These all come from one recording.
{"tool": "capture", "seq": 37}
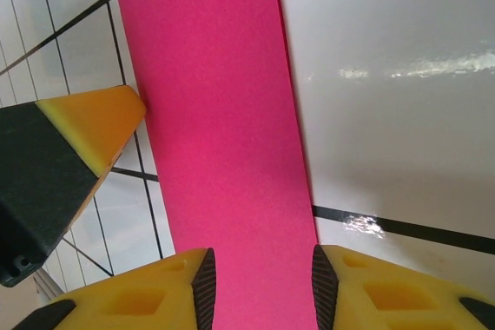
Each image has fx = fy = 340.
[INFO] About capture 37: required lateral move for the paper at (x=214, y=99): Left
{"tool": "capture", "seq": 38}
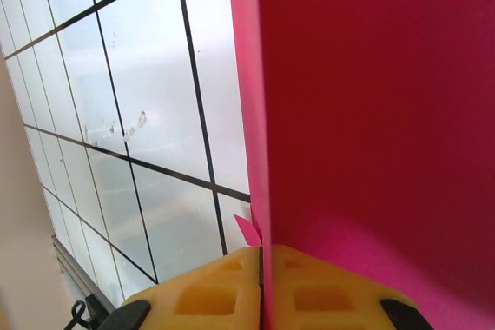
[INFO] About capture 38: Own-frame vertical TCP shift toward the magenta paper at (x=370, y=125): Up
